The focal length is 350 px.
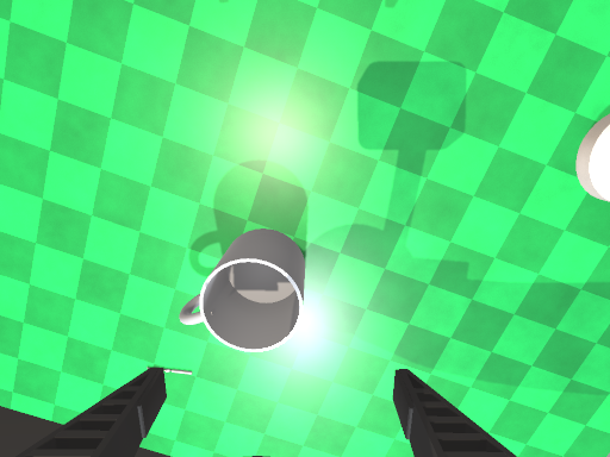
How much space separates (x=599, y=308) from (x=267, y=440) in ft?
1.371

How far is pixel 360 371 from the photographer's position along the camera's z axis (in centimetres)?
41.3

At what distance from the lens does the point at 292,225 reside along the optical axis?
0.365 metres

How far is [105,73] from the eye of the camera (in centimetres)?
32.8

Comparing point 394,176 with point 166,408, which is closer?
point 394,176

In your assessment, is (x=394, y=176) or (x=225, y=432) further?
(x=225, y=432)

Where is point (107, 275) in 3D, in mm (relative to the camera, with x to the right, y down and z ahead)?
(-217, 52, 385)

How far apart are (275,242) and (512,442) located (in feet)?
1.302

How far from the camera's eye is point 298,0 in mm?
308

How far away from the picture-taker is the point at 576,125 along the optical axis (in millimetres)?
332

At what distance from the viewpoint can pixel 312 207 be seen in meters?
0.359

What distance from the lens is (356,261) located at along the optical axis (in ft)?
1.228

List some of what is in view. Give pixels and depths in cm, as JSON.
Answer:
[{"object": "mug", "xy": [253, 293], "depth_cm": 38.3}]

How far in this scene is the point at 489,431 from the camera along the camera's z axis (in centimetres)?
43.2

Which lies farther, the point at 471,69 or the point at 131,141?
the point at 131,141

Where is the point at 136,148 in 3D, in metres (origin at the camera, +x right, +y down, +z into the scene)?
(-0.167, -0.080, 0.347)

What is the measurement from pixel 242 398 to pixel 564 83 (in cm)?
47.6

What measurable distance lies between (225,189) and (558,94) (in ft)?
1.078
